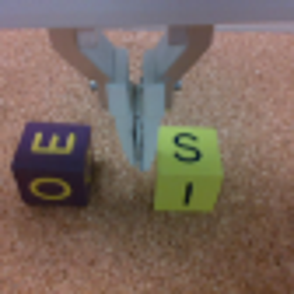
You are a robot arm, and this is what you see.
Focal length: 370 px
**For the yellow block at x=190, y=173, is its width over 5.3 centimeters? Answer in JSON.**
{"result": false}

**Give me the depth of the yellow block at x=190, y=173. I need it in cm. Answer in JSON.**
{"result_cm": 18.6}

